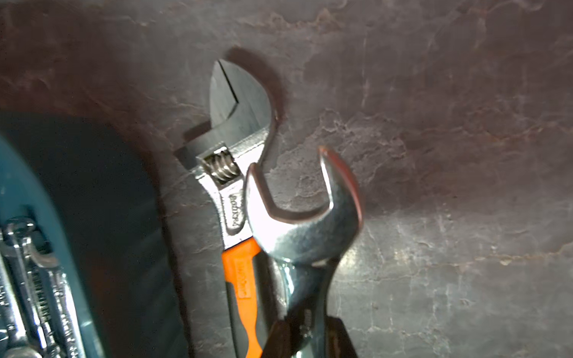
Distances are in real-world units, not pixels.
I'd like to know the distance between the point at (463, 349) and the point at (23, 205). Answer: 28.4cm.
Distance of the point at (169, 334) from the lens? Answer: 14.7cm.
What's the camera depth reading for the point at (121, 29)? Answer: 14.3cm.
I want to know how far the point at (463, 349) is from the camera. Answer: 14.2cm.
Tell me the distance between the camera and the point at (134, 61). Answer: 14.5cm.
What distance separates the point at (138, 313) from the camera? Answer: 12.2cm.
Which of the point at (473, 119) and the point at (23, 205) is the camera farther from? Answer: The point at (23, 205).
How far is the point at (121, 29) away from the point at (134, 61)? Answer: 1.5cm.
